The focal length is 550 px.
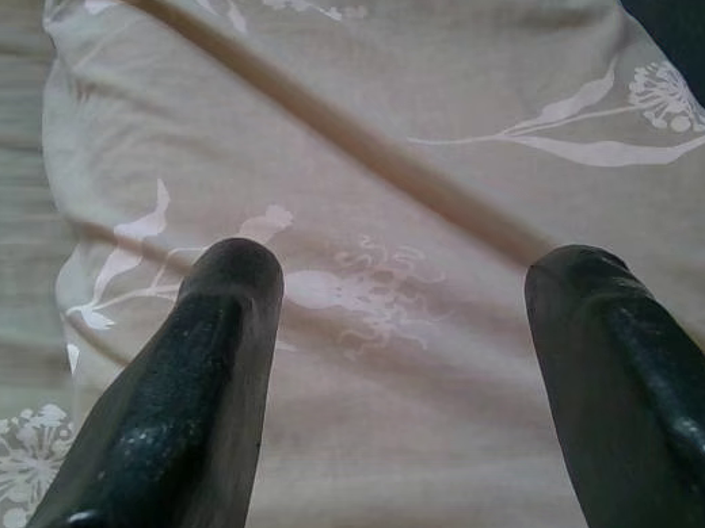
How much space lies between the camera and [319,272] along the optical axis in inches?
9.33

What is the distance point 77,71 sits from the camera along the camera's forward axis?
0.308 meters

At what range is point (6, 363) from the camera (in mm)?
286

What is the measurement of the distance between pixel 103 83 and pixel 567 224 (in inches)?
10.10

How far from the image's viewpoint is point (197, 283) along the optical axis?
3.26 inches

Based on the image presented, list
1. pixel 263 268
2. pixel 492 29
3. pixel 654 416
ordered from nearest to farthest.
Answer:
pixel 654 416, pixel 263 268, pixel 492 29

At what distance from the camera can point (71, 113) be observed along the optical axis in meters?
0.310

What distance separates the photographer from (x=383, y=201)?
10.21 inches

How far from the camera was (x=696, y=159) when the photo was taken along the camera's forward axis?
31.0cm

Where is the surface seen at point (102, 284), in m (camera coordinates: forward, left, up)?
(0.258, 0.118, -0.010)

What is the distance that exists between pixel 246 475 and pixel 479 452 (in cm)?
16.4

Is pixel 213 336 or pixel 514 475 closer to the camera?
pixel 213 336

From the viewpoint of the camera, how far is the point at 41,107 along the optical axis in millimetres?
356

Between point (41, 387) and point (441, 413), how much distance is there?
20.6 cm

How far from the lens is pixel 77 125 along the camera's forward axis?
0.302 meters

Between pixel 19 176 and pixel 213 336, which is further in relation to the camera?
pixel 19 176

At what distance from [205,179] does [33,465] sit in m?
0.163

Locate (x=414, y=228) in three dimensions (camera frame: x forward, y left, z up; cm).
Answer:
(25.7, -2.9, 1.7)

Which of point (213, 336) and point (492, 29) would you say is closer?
point (213, 336)

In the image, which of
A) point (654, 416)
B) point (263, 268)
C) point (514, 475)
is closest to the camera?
point (654, 416)

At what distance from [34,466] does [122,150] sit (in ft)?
0.524

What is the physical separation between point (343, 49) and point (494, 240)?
133mm

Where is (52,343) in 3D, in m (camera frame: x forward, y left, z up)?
(0.295, 0.161, -0.042)
